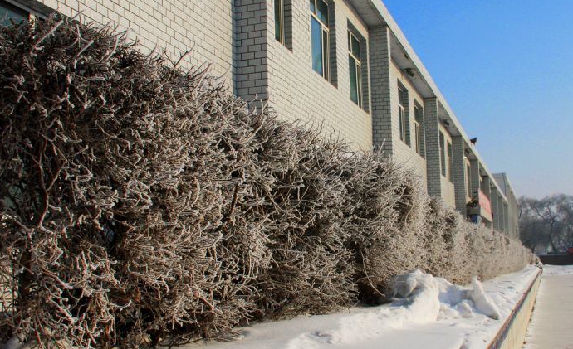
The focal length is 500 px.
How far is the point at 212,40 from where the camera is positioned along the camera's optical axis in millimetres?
7845

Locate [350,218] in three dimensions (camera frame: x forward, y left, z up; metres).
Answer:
(5.78, -0.75, -0.51)

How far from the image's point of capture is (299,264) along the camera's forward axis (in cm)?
488

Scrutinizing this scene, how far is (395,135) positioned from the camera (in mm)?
14482

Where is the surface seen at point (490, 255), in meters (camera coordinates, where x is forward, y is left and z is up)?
(17.24, -7.19, -2.87)

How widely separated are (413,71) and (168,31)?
13.0 meters

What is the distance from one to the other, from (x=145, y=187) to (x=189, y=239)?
1.53 ft

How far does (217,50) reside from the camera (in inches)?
313

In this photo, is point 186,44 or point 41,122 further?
point 186,44

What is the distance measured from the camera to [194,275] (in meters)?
3.49

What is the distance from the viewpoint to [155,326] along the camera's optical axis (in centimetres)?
356

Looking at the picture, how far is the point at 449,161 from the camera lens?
27.7m

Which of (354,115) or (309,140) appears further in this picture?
(354,115)

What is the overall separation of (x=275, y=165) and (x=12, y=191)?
7.21ft

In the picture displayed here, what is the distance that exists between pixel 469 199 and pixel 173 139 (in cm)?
2860

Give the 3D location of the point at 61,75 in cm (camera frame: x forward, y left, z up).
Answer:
(296, 127, 57)

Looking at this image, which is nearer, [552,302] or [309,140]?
[309,140]

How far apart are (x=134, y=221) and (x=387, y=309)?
3.30 meters

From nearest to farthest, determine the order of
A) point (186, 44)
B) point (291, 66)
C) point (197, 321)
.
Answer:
point (197, 321)
point (186, 44)
point (291, 66)

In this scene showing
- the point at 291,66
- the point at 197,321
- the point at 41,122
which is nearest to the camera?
the point at 41,122

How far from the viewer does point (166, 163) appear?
10.5 ft

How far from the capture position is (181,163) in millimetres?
3253

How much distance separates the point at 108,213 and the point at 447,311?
4.85 metres
